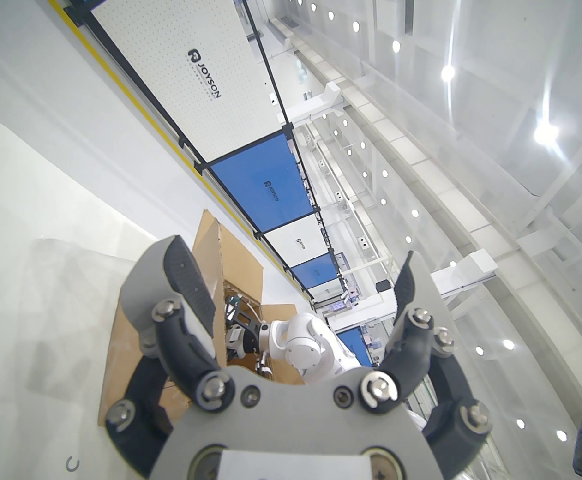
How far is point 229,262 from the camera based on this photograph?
1.749 feet

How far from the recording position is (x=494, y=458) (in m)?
4.658

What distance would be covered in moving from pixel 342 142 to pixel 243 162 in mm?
6832

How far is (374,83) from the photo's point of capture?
6.741 metres

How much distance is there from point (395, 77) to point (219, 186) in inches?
248.82

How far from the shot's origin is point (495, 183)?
4.611 m

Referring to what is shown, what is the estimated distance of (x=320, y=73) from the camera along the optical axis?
24.227 ft

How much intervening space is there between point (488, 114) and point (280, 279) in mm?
5501

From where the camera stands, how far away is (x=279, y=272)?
4510mm

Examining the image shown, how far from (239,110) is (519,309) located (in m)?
6.377

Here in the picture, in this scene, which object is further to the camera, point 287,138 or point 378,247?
point 378,247

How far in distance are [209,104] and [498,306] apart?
699.8cm

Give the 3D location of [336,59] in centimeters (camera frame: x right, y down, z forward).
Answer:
(154.8, -626.4, 739.6)

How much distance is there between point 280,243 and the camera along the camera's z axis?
4166mm

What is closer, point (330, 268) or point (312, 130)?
point (330, 268)

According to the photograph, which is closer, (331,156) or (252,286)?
(252,286)

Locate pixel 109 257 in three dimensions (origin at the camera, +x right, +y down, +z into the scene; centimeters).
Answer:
(-35.8, 3.5, 42.8)

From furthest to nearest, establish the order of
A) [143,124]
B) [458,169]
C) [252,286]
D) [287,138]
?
[458,169]
[287,138]
[143,124]
[252,286]

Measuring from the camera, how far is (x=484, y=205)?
16.535ft

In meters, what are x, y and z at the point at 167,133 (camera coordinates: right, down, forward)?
(-1.230, -1.066, 2.182)

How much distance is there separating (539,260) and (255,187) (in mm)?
5763

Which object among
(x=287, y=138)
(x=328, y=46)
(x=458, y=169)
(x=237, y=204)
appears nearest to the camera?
(x=287, y=138)

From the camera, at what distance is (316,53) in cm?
760.1
